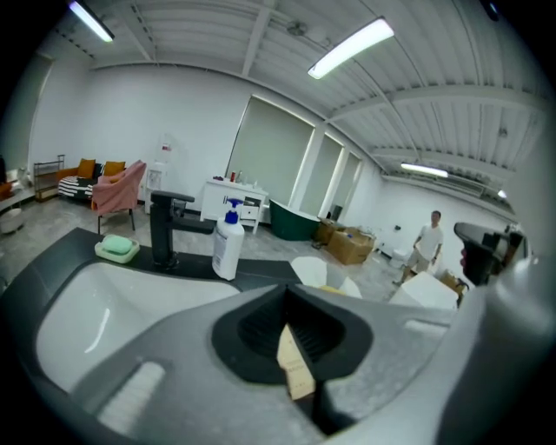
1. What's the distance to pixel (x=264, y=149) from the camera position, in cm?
239.3 centimetres
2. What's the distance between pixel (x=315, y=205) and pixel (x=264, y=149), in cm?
186.1 centimetres
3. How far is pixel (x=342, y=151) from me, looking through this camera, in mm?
3035 millimetres
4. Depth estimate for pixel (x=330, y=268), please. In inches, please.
56.9 inches
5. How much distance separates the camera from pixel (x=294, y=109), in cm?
223.1 centimetres
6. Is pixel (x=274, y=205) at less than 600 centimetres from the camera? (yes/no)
Yes
